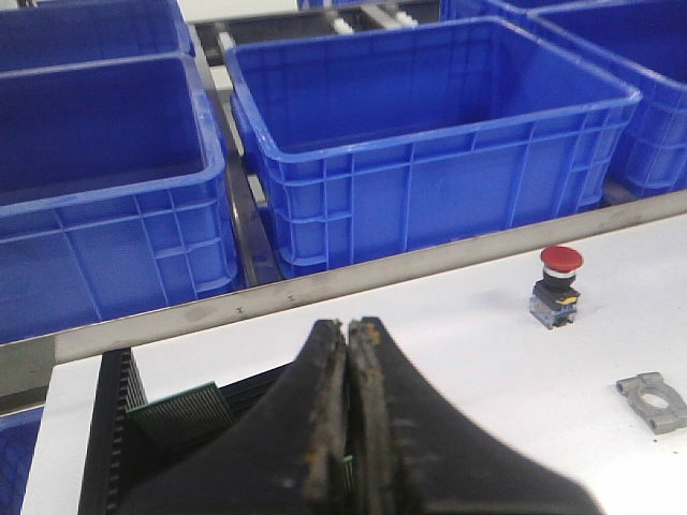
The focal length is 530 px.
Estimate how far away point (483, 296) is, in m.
0.584
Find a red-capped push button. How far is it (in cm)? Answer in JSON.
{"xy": [559, 258], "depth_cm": 50.9}
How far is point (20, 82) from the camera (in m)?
0.666
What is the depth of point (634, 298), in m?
0.566
